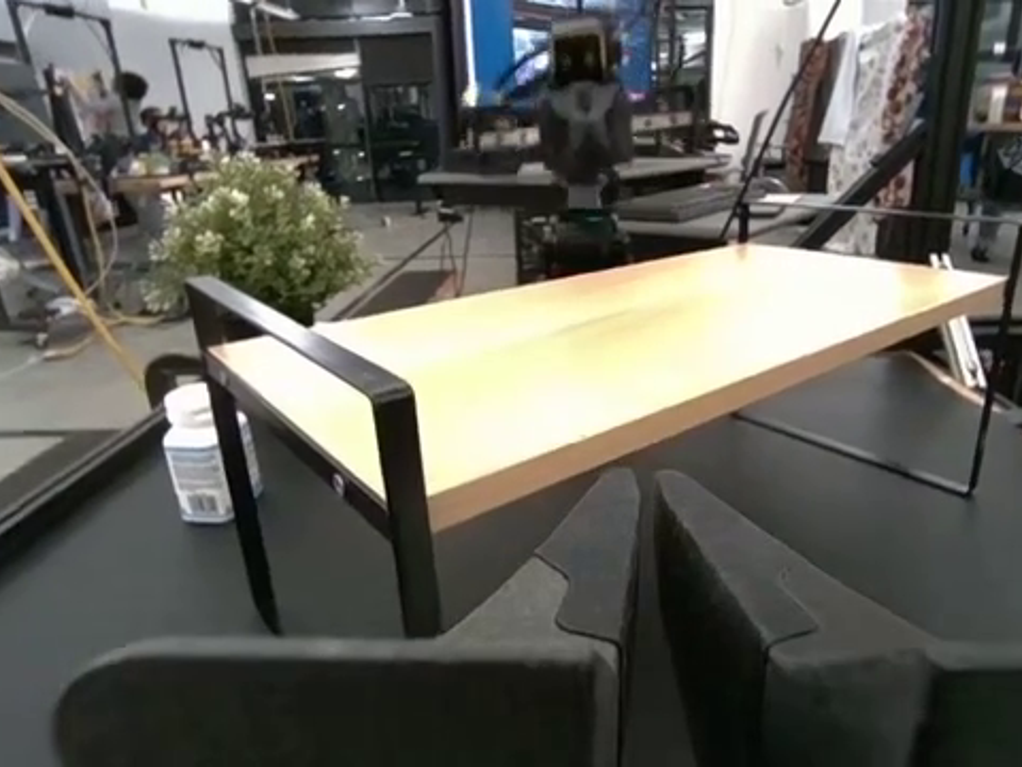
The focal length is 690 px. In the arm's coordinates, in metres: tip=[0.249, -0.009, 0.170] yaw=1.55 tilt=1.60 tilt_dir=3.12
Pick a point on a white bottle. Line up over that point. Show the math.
White bottle: pixel (199, 452)
Where the gripper would land: below the image
Offset right in the image ≈ -0.252 m
Offset up in the image ≈ 0.300 m
Image right, in the arm's axes = (cos(yaw), sin(yaw)) = (cos(1.55), sin(1.55)) = (0.021, 1.000)
Image up, in the arm's axes = (-sin(yaw), cos(yaw)) = (-1.000, 0.021)
Move = offset right · image right + offset up · image up = -0.252 · (0.021, 1.000) + 0.300 · (-1.000, 0.021) = (-0.305, -0.246) m
Target = tip + move = (0.249, -0.009) + (-0.305, -0.246) = (-0.056, -0.255) m
Length of the move = √((-0.305)² + (-0.246)²) = 0.392 m
Lined up before moving (within 0.02 m)? 0.392 ≥ 0.02, so no
